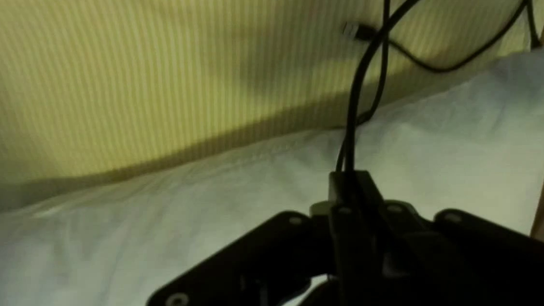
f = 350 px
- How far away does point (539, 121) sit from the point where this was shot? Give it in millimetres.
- About 246 millimetres
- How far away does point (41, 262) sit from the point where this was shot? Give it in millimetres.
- About 371 millimetres
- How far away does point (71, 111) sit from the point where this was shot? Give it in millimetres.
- About 388 millimetres
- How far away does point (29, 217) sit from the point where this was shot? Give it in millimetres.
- About 385 millimetres
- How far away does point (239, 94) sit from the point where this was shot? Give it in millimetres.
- About 375 millimetres
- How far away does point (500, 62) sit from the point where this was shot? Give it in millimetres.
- About 246 millimetres
